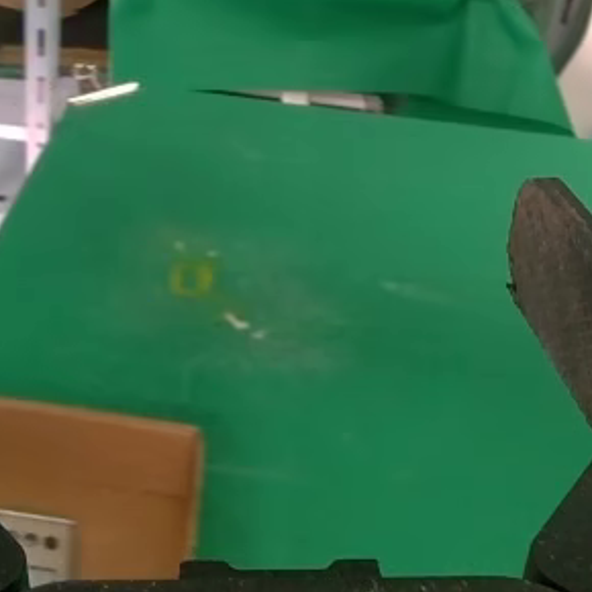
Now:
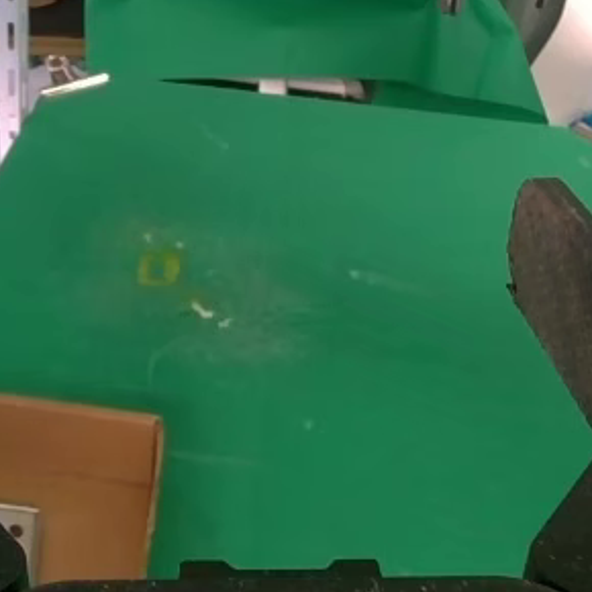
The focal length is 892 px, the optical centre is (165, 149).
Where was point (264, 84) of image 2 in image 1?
[287, 97]
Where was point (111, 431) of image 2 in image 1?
[148, 442]
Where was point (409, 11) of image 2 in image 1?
[437, 24]
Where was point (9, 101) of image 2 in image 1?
[37, 109]
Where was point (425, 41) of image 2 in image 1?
[452, 55]
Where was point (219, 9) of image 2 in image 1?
[243, 20]
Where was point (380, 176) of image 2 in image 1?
[414, 188]
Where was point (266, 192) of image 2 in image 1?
[298, 203]
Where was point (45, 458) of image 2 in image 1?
[80, 469]
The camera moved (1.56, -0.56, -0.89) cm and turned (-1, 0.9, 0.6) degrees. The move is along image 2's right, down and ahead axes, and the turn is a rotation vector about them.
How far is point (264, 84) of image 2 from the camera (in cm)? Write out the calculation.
In image 1: (287, 97)
Lens distortion: small
With the camera's turn undone = (287, 97) rotated by (1, -0.9, -0.6) degrees = (272, 80)
Parallax in x = 272 − 264 = 8 px, too small to triangulate
Depth ≈ 157.7 cm
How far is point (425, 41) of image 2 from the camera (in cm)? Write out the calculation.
In image 1: (452, 55)
Lens distortion: small
With the camera's turn undone = (452, 55) rotated by (1, -0.9, -0.6) degrees = (436, 37)
Parallax in x = 436 − 425 = 11 px
Pixels from centre = 436 − 165 = 271 px
Depth = (focal length × move right − pixels from centre × move ahead) ÷ parallax = (892 × 1.56 − 271 × (-0.89)) ÷ 11 = (1391.52 − (-241.19)) ÷ 11 = 1632.71 ÷ 11 = 148.4 cm
